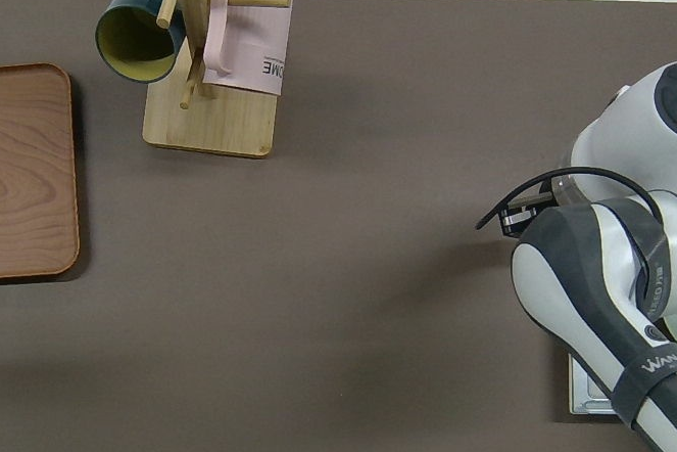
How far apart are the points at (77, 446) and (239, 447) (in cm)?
19.6
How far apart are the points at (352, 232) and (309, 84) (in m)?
0.197
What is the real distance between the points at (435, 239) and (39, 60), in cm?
54.5
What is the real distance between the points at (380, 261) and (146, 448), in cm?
36.5
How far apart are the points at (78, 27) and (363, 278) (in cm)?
48.0
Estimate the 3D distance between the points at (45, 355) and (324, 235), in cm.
37.2
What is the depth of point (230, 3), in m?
0.652
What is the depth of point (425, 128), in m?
0.878
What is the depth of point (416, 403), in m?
0.844
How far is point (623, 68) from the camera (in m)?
0.883
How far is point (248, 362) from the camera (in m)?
0.847
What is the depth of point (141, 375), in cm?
84.5
